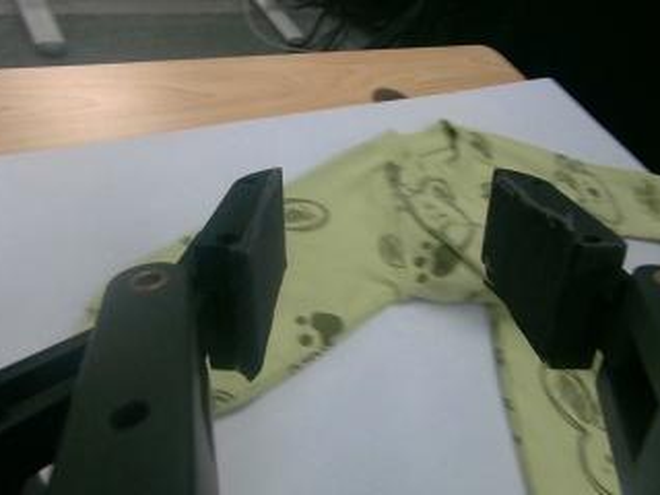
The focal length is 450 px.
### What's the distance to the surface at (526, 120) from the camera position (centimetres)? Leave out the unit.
46.7

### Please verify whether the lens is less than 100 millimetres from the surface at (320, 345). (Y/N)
N

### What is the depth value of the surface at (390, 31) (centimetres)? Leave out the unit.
143.4

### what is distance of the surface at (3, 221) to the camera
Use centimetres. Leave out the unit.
22.7

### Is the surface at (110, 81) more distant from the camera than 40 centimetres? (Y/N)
N

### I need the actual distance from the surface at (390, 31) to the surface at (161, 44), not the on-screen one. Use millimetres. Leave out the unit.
713

